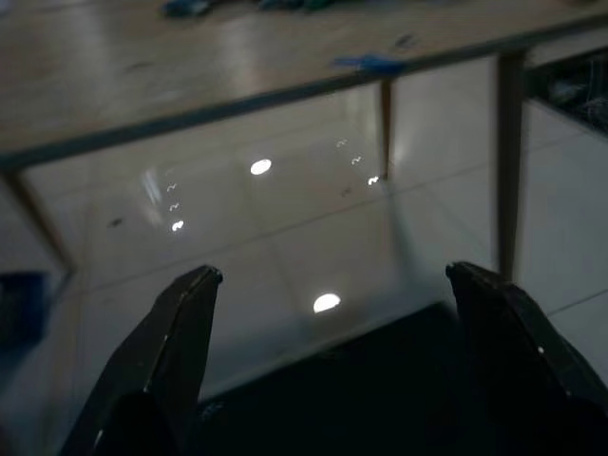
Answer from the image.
As the crow flies, the surface at (473,275) to the surface at (457,18) is 0.399 meters.
As the crow flies, the surface at (28,414) to the surface at (531,315) is 1.124 meters.
As the crow flies, the surface at (249,17) to the surface at (301,51) is 0.143 meters.
